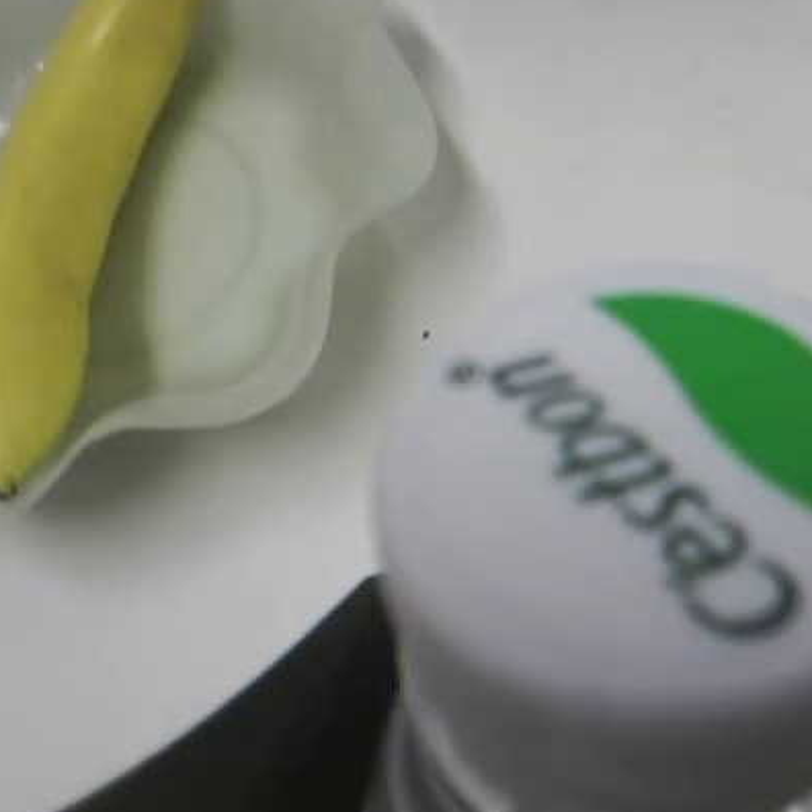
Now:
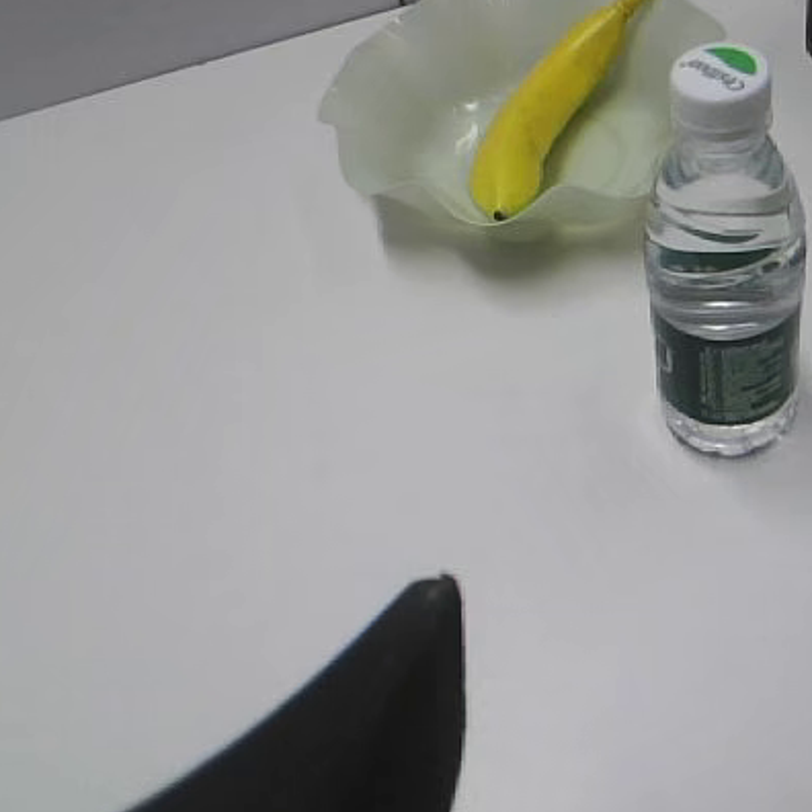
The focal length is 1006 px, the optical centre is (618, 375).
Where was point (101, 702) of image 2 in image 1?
out of view
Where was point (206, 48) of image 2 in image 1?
out of view
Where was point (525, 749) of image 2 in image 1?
out of view
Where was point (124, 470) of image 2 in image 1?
out of view
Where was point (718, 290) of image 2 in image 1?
out of view
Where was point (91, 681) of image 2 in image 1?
out of view
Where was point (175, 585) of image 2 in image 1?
out of view
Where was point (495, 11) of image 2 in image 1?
out of view
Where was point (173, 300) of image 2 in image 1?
out of view
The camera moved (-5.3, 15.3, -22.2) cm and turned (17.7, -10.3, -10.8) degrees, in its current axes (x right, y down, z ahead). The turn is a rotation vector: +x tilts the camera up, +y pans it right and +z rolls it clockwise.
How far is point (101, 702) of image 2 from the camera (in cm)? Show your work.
Match in image 1: out of view, so can't triangulate
Depth ≈ 37.9 cm
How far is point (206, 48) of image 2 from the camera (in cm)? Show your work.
Match in image 1: out of view, so can't triangulate
Depth ≈ 64.9 cm
